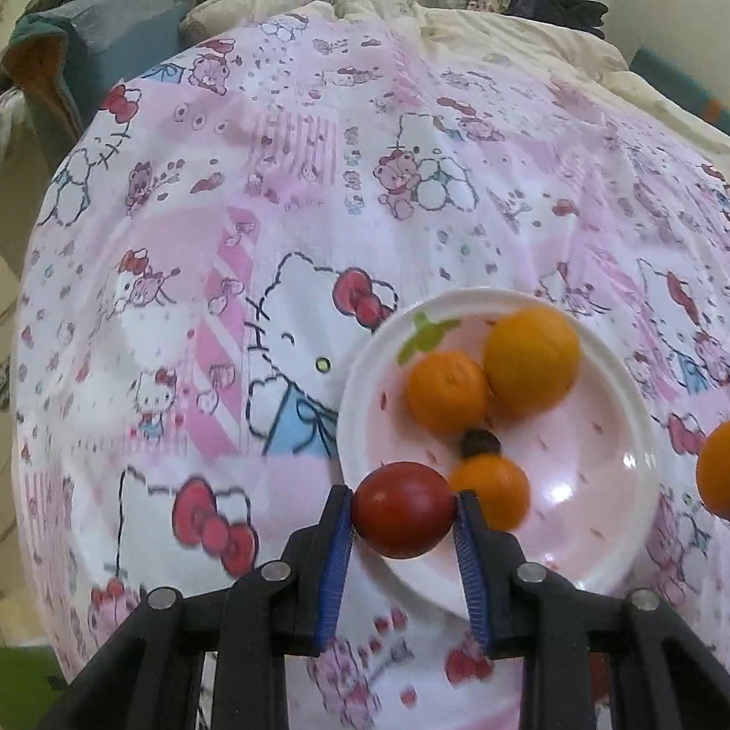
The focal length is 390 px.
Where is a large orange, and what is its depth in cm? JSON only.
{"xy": [531, 362], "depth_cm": 19.2}
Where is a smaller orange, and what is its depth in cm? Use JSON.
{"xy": [448, 391], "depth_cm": 19.5}
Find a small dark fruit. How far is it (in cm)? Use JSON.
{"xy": [479, 443], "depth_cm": 20.1}
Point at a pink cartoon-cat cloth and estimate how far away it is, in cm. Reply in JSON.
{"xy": [212, 282], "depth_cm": 19.5}
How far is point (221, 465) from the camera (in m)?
0.162
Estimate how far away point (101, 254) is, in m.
0.202
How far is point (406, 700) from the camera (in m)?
0.148
